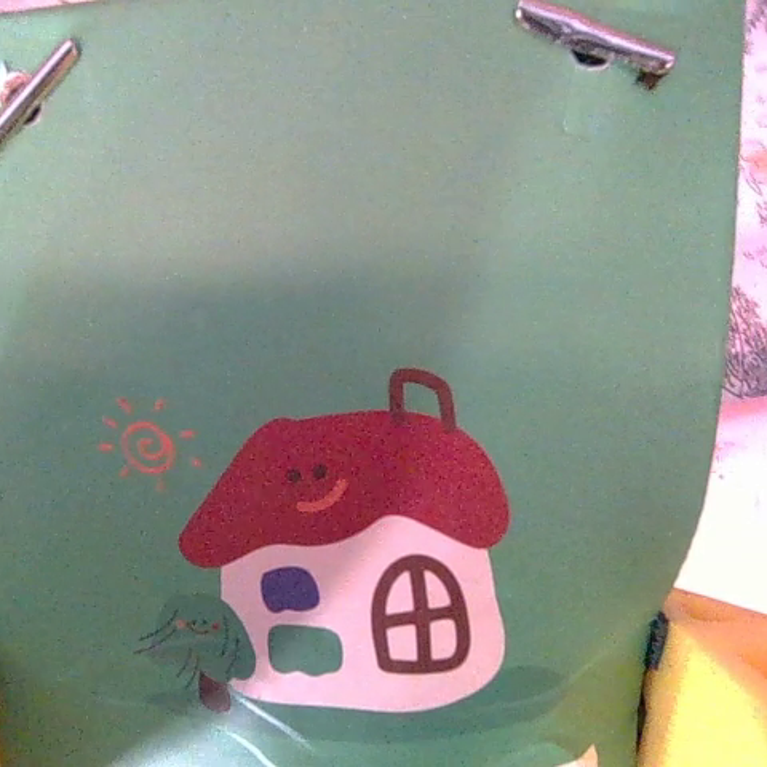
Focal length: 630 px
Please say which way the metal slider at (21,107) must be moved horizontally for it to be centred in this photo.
Right.
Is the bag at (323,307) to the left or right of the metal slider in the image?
Right.
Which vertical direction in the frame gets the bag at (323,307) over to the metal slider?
Up.
